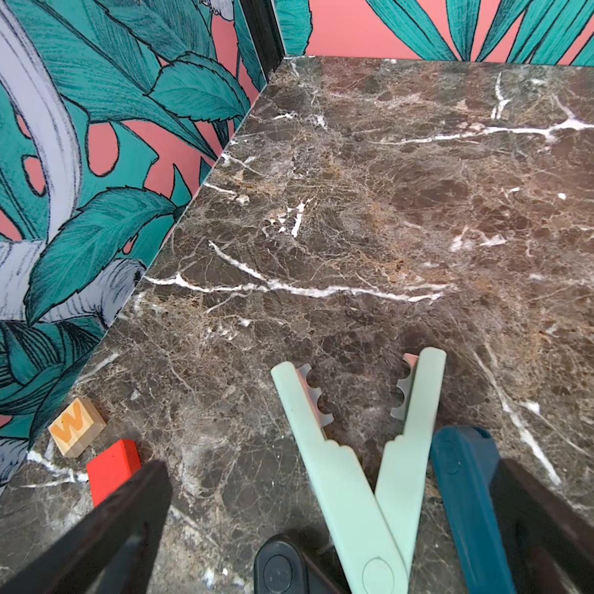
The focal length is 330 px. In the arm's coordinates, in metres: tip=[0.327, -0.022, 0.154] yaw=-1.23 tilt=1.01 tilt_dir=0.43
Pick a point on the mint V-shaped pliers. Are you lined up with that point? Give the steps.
Mint V-shaped pliers: pixel (371, 520)
Where the gripper would land if lowered vertically: (358, 487)
Error right in the image ≈ 0.006 m
Error up in the image ≈ -0.015 m
Image right, in the arm's axes = (cos(yaw), sin(yaw)) = (cos(-1.23), sin(-1.23)) = (0.334, -0.942)
Image up, in the arm's axes = (-sin(yaw), cos(yaw)) = (0.942, 0.334)
Move = error right * image right + error up * image up = 0.006 * (0.334, -0.942) + (-0.015) * (0.942, 0.334) = (-0.012, -0.011) m
Target = tip + move = (0.327, -0.022) + (-0.012, -0.011) = (0.315, -0.033) m
Distance to move = sqrt((-0.012)^2 + (-0.011)^2) = 0.016 m
Lined up (within 0.02 m)? 0.016 < 0.02, so yes
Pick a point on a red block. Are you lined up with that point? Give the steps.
Red block: pixel (113, 467)
Where the gripper would land if lowered vertically: (358, 487)
Error right in the image ≈ -0.175 m
Error up in the image ≈ 0.014 m
Image right, in the arm's axes = (cos(yaw), sin(yaw)) = (cos(-1.23), sin(-1.23)) = (0.334, -0.942)
Image up, in the arm's axes = (-sin(yaw), cos(yaw)) = (0.942, 0.334)
Move = error right * image right + error up * image up = -0.175 * (0.334, -0.942) + 0.014 * (0.942, 0.334) = (-0.045, 0.170) m
Target = tip + move = (0.327, -0.022) + (-0.045, 0.170) = (0.282, 0.148) m
Distance to move = sqrt((-0.045)^2 + 0.170^2) = 0.176 m
Lined up (within 0.02 m)? 0.176 >= 0.02, so no
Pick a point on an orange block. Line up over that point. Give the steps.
Orange block: pixel (76, 427)
Where the gripper would land if lowered vertically: (358, 487)
Error right in the image ≈ -0.216 m
Error up in the image ≈ 0.040 m
Image right, in the arm's axes = (cos(yaw), sin(yaw)) = (cos(-1.23), sin(-1.23)) = (0.334, -0.942)
Image up, in the arm's axes = (-sin(yaw), cos(yaw)) = (0.942, 0.334)
Move = error right * image right + error up * image up = -0.216 * (0.334, -0.942) + 0.040 * (0.942, 0.334) = (-0.034, 0.217) m
Target = tip + move = (0.327, -0.022) + (-0.034, 0.217) = (0.293, 0.195) m
Distance to move = sqrt((-0.034)^2 + 0.217^2) = 0.220 m
Lined up to begin with (within 0.02 m)? 0.220 >= 0.02, so no
